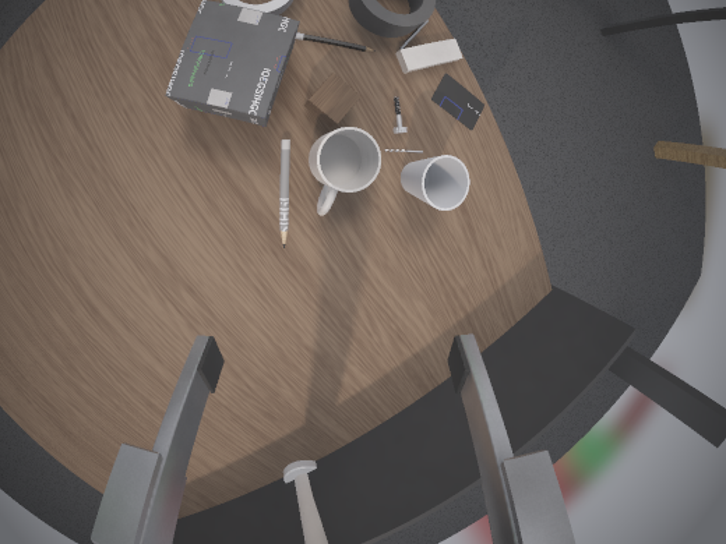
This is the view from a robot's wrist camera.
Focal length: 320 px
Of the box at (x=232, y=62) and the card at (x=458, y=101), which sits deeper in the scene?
the card
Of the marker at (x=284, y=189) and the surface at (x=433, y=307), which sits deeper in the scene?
the surface at (x=433, y=307)
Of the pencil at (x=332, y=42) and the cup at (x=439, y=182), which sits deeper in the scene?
the cup
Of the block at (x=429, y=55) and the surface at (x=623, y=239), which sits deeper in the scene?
the surface at (x=623, y=239)
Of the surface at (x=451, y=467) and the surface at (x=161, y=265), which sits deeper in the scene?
the surface at (x=451, y=467)
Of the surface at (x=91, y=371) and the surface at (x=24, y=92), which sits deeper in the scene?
the surface at (x=91, y=371)
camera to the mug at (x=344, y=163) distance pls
0.415 m
